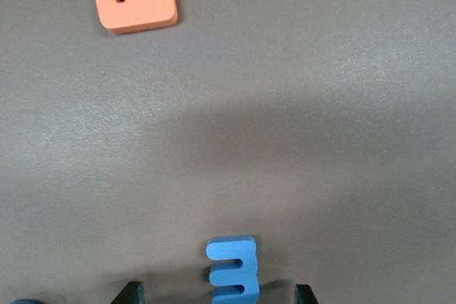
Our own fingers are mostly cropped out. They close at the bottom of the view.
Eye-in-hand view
Question: how to center the jaws on the chunky blue foam letter at (239, 293)? left or right, up or down, how much
(in cm) Answer in a sentence.
Answer: The sideways and vertical offset from the gripper's axis to the chunky blue foam letter at (239, 293) is 1.1 cm right and 1.1 cm up.

